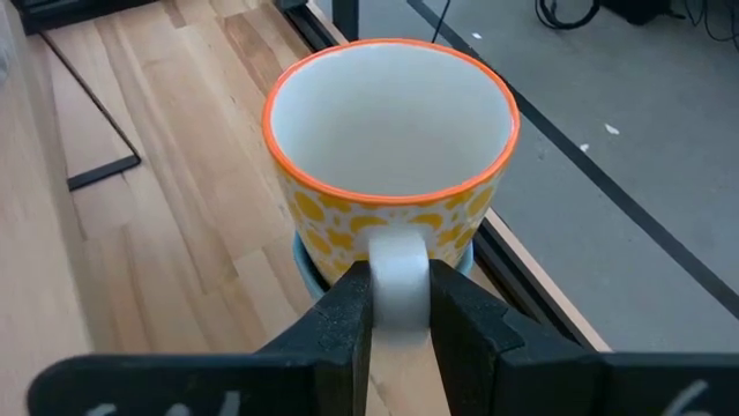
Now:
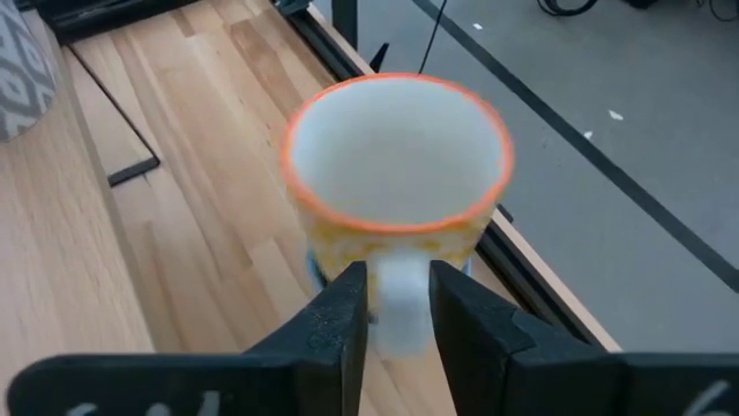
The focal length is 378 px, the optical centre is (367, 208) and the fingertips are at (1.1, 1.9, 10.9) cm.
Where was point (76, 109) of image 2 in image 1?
[40, 99]
